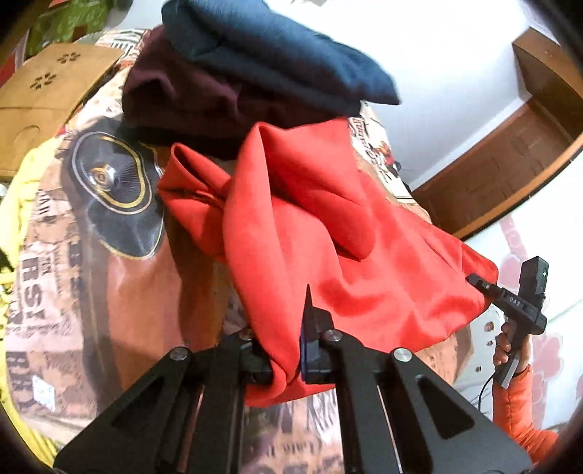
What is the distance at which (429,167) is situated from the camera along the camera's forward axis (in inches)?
77.56

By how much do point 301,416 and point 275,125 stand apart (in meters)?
0.284

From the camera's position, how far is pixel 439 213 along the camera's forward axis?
1816 millimetres

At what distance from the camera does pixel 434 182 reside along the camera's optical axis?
191.8 centimetres

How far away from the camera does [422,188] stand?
204.0cm

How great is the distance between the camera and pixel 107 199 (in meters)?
0.138

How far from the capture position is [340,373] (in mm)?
61

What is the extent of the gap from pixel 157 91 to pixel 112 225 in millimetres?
112

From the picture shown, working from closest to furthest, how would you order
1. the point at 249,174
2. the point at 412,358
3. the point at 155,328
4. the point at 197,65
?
the point at 412,358 → the point at 249,174 → the point at 197,65 → the point at 155,328

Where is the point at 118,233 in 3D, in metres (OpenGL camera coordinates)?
(-0.141, 0.002, -0.141)

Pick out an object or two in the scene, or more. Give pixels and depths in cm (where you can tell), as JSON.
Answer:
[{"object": "dark maroon garment", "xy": [189, 95], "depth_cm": 13.7}, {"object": "red garment", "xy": [328, 255]}, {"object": "printed newspaper-pattern blanket", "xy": [109, 299], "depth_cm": 12.2}, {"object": "orange sleeve", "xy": [524, 411]}, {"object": "navy blue garment", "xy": [277, 54], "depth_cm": 13.1}]

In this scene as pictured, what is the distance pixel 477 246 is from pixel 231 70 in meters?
1.463

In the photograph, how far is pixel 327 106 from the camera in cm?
20.3

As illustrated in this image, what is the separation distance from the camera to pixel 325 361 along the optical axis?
70 millimetres

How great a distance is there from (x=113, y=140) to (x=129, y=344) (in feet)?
0.595

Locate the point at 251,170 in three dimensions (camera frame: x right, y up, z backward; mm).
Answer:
(-19, 30, -99)

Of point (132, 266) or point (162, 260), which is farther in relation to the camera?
point (162, 260)

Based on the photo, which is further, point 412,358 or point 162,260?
point 162,260
